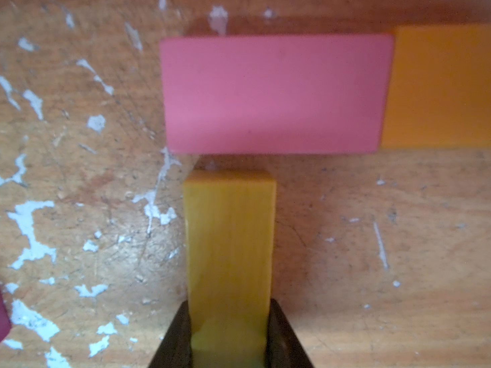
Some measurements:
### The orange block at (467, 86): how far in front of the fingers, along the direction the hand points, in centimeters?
0.6cm or so.

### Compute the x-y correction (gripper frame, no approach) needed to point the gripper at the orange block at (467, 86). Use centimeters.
It's 6.6cm right and 8.3cm up in the gripper's frame.

